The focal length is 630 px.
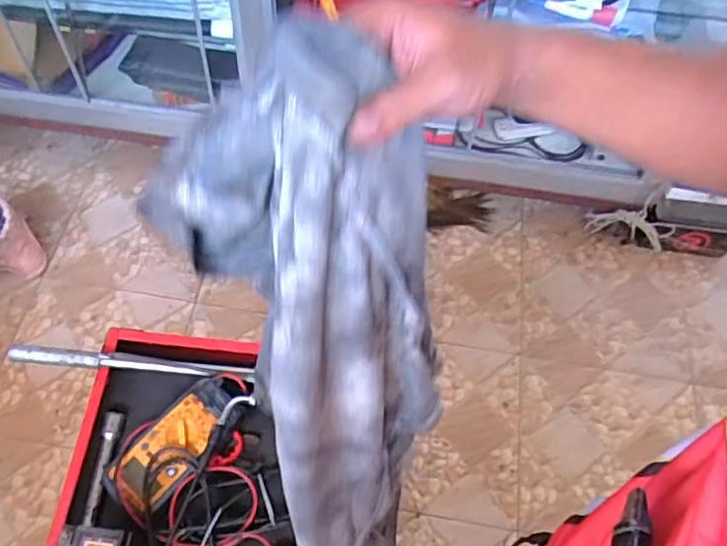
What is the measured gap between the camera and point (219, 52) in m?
1.54

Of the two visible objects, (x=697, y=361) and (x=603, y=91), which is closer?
(x=603, y=91)

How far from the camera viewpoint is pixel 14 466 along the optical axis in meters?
1.32

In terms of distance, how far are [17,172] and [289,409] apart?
1702 millimetres

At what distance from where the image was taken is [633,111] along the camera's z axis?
0.40 meters

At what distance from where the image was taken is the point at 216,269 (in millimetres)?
394

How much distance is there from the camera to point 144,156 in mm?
1860

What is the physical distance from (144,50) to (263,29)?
371 millimetres

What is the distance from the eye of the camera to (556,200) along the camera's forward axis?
1719 millimetres

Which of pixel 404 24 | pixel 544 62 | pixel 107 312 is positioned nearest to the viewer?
pixel 404 24

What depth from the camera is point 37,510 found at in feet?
4.19

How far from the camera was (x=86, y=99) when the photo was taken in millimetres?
1620

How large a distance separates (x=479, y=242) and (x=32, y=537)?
4.184 ft

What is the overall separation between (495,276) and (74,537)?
1.31 metres

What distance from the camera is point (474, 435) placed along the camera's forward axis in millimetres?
1441

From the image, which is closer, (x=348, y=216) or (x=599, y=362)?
(x=348, y=216)

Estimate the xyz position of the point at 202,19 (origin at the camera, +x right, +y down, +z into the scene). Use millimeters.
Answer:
(-380, -596, 1450)

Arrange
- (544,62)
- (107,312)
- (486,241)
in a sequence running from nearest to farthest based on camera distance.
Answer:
(544,62) → (107,312) → (486,241)

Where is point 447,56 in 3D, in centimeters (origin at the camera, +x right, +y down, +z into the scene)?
(4.4, -11.5, 33.6)

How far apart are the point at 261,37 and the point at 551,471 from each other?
3.783 ft

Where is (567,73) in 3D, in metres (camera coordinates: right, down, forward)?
(0.119, -0.118, 0.378)

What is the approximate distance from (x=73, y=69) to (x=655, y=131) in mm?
1501

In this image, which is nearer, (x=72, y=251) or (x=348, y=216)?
(x=348, y=216)
